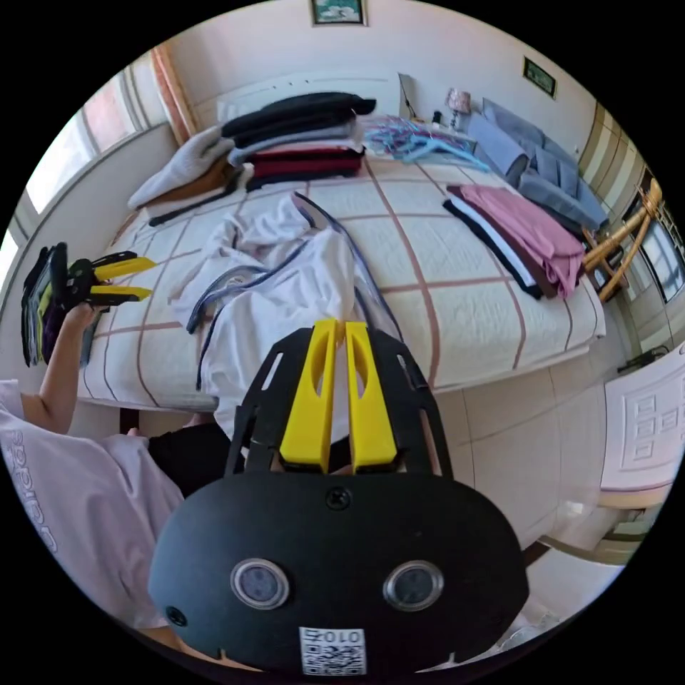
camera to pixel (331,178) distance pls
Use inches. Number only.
17.4
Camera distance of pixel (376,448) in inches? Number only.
2.5
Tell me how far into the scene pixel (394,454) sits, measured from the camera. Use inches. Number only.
2.4
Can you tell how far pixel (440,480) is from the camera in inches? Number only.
1.9
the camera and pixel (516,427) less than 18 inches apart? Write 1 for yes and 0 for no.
0
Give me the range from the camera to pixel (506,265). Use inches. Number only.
11.8
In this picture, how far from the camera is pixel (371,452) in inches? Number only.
2.4
